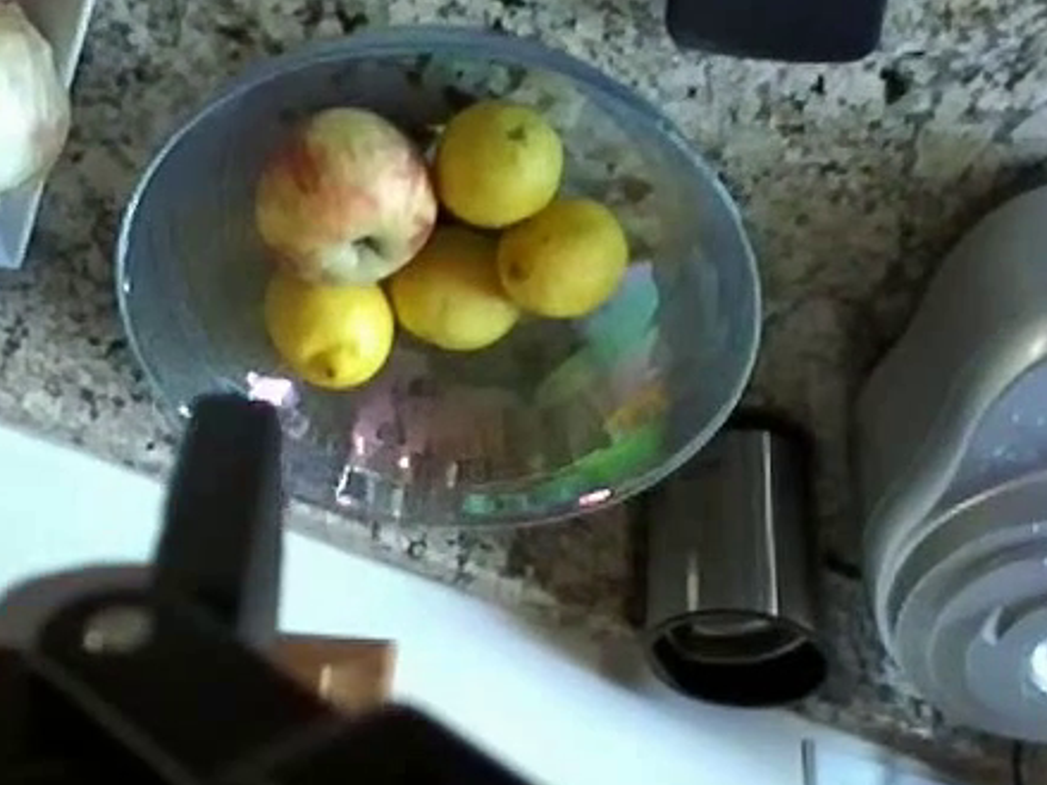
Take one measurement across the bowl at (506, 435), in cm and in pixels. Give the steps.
Real span ≈ 29.2 cm
Edges: (118, 277), (757, 277)
Apparent span = 757 - 118 = 639 px
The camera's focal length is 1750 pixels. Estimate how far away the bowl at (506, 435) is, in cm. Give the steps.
Depth = focal length * real span / apparent span = 1750 * 29.2 / 639 = 80.0 cm
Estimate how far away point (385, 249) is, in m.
0.82
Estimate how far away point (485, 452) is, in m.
0.85
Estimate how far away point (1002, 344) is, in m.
0.77
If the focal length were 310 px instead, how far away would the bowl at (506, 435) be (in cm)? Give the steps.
Depth = focal length * real span / apparent span = 310 * 29.2 / 639 = 14.2 cm
